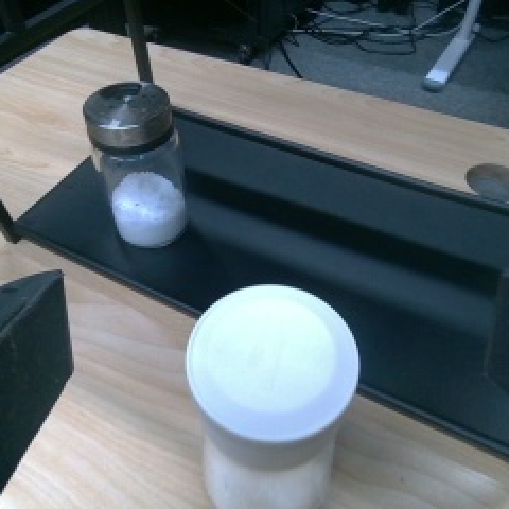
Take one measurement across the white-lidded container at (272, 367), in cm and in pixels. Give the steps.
True size ≈ 5.0 cm
Opposite edges: (191, 396), (353, 396)
Size in pixels = 353 − 191 = 162 px
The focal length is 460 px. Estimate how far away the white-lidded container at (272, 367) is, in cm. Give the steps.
Depth = focal length × true size ÷ size in pixels = 460 × 5.0 ÷ 162 = 14.2 cm
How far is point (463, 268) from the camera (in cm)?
33.1
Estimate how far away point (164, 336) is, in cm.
31.5
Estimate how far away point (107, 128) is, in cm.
27.4
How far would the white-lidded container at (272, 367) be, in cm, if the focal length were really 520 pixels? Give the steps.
Depth = focal length × true size ÷ size in pixels = 520 × 5.0 ÷ 162 = 16.0 cm
